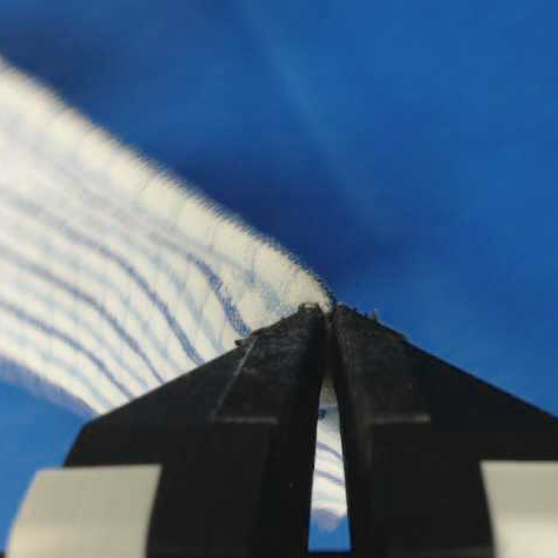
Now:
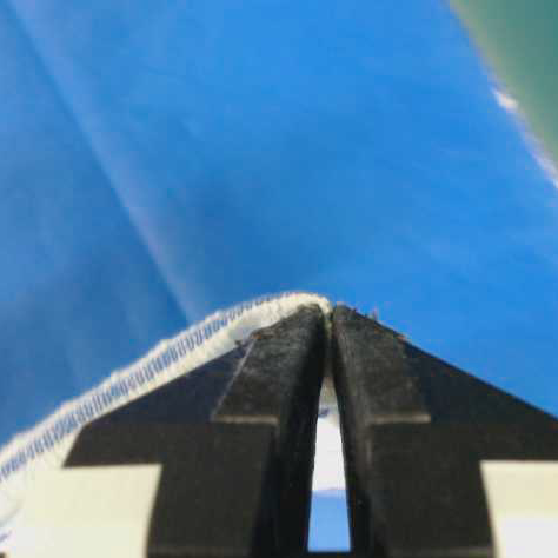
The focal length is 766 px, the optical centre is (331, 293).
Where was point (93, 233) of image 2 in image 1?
[250, 101]
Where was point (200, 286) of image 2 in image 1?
[343, 145]
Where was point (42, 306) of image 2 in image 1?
[209, 162]
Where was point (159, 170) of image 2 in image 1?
[305, 48]
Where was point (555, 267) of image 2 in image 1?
out of view
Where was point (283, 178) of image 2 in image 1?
[414, 53]
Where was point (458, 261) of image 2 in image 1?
out of view
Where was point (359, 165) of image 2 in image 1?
[483, 41]
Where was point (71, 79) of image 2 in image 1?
out of view
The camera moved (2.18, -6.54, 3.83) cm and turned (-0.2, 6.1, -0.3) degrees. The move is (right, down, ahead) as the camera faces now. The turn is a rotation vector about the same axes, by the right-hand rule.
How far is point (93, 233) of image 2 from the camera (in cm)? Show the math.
Match in image 1: (250, 101)
Lens distortion: small
Corrected for the turn = (250, 101) rotated by (0.2, -6.1, 0.3) degrees = (167, 94)
Shift in y = 94 - 233 = -139 px
Pixels from centre = 94 - 293 = -199 px
Depth = (focal length * move down - pixels from centre * move ahead) / shift = (766 * (-6.54) - (-199) * 3.83) / (-139) = (-5009.64 - (-762.17)) / (-139) = -4247.47 / (-139) = 30.6 cm
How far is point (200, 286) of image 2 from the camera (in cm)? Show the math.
Match in image 1: (343, 145)
Lens distortion: small
Corrected for the turn = (343, 145) rotated by (0.2, -6.1, 0.3) degrees = (262, 141)
Shift in y = 141 - 286 = -145 px
Pixels from centre = 141 - 293 = -152 px
Depth = (focal length * move down - pixels from centre * move ahead) / shift = (766 * (-6.54) - (-152) * 3.83) / (-145) = (-5009.64 - (-582.16)) / (-145) = -4427.48 / (-145) = 30.5 cm
